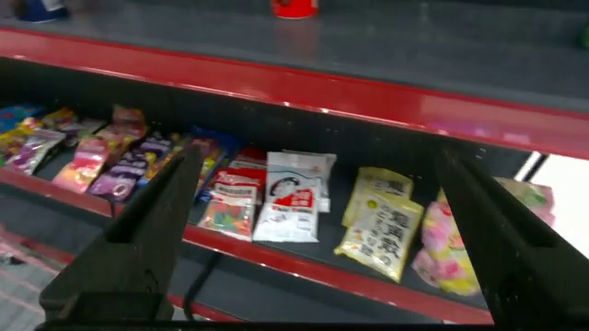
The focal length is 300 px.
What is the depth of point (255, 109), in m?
0.76
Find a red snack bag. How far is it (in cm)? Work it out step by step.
Pixel: (227, 219)
Edges: (224, 233), (239, 169)
Size in the image = √((239 - 224)² + (233 - 169)²) = 66 px
Physical size ≈ 15.4 cm
Distance from the camera = focal length × physical size / size in the image = 300 × 15.4 / 66 = 70.0 cm
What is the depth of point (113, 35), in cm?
37.4
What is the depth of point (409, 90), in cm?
28.3
